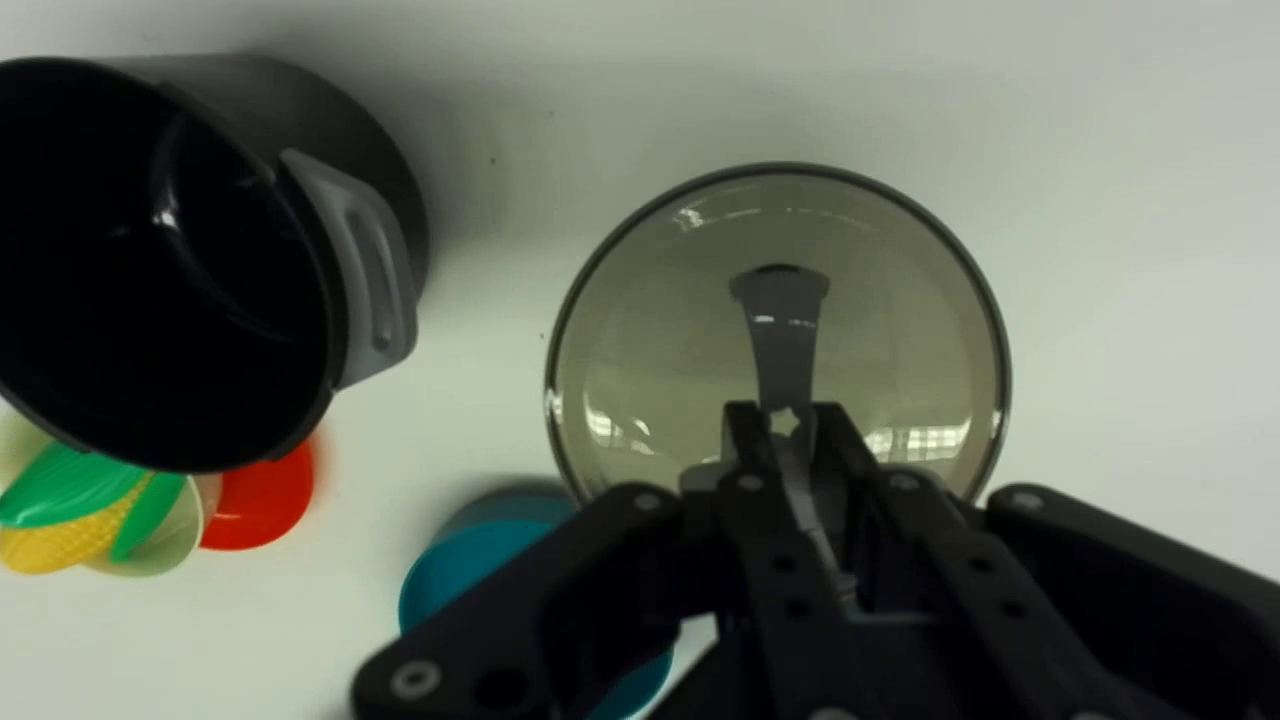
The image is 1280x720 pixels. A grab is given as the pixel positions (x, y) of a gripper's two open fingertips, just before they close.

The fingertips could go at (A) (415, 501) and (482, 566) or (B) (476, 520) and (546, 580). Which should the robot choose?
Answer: A

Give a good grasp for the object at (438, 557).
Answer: [[433, 481], [500, 557]]

